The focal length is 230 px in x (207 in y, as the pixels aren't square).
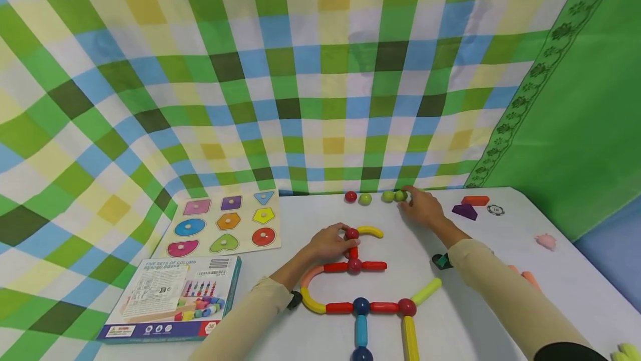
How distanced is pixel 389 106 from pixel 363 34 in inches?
6.33

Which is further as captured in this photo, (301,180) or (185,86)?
(301,180)

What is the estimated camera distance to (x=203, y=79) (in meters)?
0.46

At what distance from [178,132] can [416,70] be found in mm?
541

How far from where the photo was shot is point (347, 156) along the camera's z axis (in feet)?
1.99

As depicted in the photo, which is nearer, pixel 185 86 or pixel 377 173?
pixel 185 86

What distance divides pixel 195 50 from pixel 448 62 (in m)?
0.47

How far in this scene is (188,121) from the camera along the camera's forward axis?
0.54 metres

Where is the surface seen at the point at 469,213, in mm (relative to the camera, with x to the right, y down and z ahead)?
(400, 92, 612)

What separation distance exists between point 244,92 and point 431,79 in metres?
0.38

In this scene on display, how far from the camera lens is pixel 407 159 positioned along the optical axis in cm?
61.0

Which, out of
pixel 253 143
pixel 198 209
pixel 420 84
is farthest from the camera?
pixel 198 209

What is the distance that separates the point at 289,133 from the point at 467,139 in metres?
0.43

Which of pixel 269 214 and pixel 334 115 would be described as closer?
pixel 334 115

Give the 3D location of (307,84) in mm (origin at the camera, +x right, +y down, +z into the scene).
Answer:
(-18, -221, 483)

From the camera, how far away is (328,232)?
0.53 m

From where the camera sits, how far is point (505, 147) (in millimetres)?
595

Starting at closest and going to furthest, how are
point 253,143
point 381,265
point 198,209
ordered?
point 381,265 < point 253,143 < point 198,209

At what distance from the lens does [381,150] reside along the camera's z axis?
594 millimetres

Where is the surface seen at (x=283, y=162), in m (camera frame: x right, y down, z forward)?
(-0.092, -0.057, 0.647)

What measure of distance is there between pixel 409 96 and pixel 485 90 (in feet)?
0.57

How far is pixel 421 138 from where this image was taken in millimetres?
559

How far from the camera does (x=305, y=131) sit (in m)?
0.57
